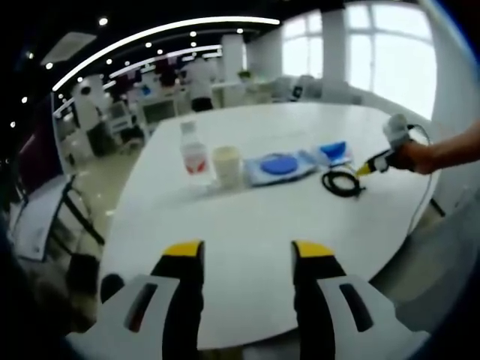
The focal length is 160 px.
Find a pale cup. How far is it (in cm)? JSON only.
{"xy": [227, 166], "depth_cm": 35.2}
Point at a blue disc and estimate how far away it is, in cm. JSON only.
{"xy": [280, 165], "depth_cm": 43.2}
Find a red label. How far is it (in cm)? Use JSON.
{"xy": [193, 159], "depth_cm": 31.6}
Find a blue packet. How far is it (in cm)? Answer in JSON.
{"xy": [334, 153], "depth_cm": 45.9}
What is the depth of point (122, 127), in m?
2.07
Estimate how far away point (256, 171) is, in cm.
42.0
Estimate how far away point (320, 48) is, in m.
2.25
